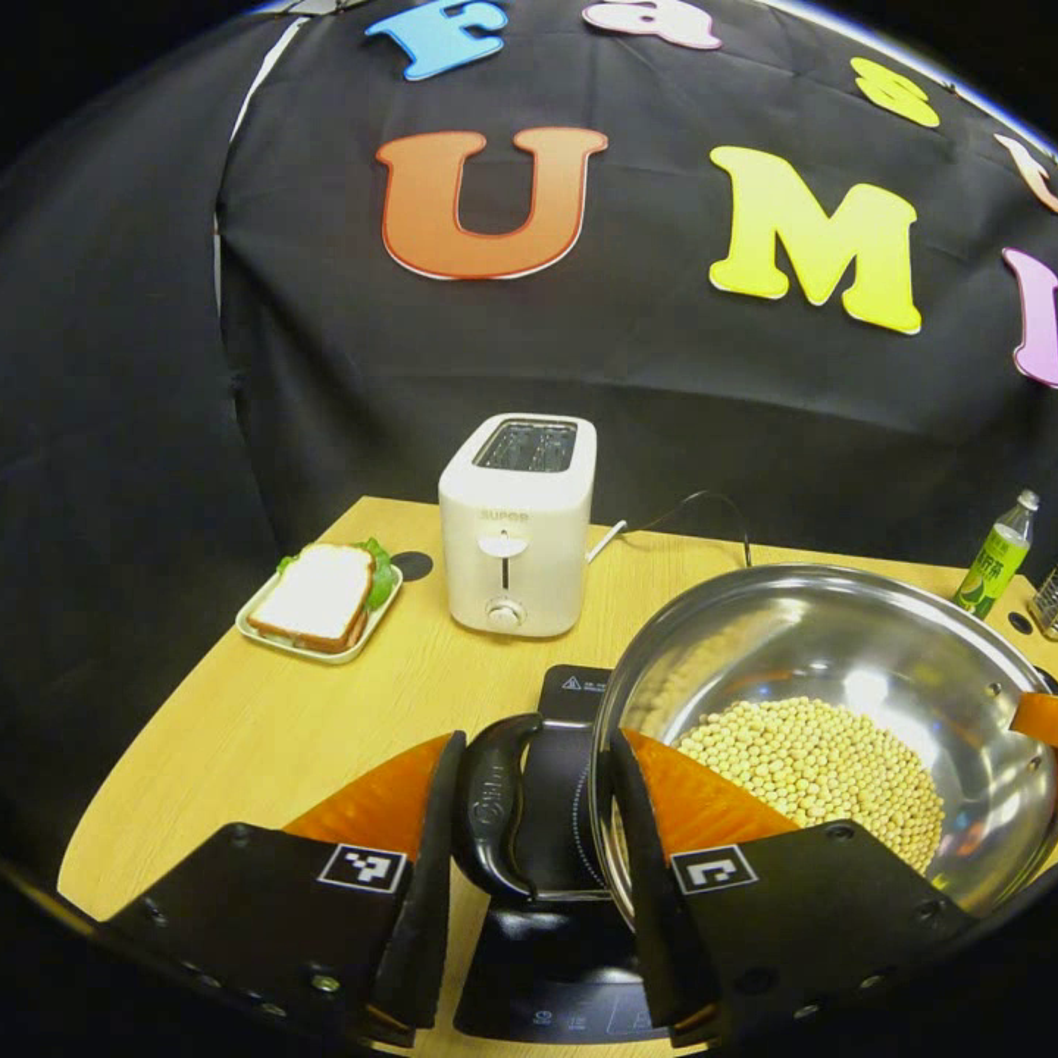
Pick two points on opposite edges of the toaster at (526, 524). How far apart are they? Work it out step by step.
Physical span ≈ 11.2 cm
Opposite edges: (441, 516), (588, 531)
Span in pixels = √((588 − 441)² + (531 − 516)²) = 148 px
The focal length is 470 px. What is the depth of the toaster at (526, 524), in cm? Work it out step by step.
Depth = focal length × physical span ÷ span in pixels = 470 × 11.2 ÷ 148 = 35.6 cm
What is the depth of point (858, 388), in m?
0.54
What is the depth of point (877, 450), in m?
0.57
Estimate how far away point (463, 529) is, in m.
0.35
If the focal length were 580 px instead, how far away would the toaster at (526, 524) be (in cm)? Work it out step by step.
Depth = focal length × physical span ÷ span in pixels = 580 × 11.2 ÷ 148 = 43.9 cm
